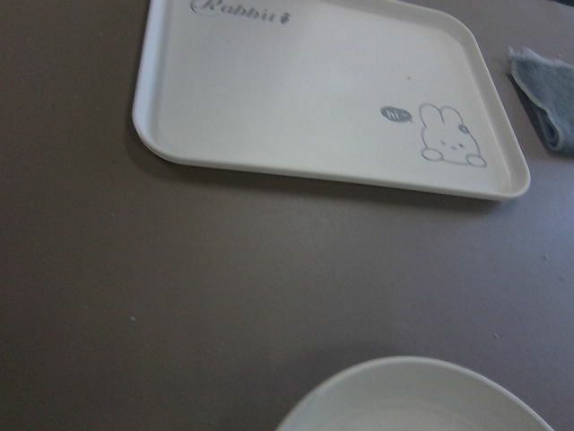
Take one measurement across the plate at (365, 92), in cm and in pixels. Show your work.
Physical size: about 31.8 cm
Edge pixels: (140, 65), (502, 107)
Size in pixels = sqrt((502 - 140)^2 + (107 - 65)^2) = 364 px
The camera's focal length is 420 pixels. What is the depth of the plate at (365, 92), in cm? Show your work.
Distance = focal length * physical size / size in pixels = 420 * 31.8 / 364 = 36.7 cm
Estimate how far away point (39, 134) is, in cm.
26.5
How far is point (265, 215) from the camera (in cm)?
27.6
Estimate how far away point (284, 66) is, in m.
0.353
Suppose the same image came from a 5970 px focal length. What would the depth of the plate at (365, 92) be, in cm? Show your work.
Distance = focal length * physical size / size in pixels = 5970 * 31.8 / 364 = 521.6 cm
